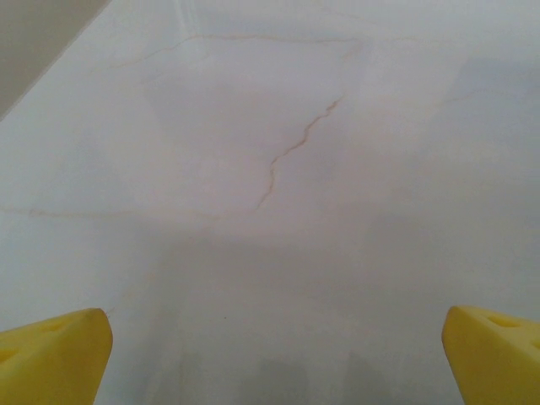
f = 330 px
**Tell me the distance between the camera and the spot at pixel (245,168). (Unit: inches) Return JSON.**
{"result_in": 7.6}

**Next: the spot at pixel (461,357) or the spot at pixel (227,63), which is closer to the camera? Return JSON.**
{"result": "spot at pixel (461,357)"}

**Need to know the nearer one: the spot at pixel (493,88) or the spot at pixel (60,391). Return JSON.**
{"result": "spot at pixel (60,391)"}

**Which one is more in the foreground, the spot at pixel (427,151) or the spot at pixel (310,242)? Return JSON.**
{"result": "spot at pixel (310,242)"}

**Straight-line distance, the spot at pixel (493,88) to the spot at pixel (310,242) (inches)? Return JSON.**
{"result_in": 6.8}

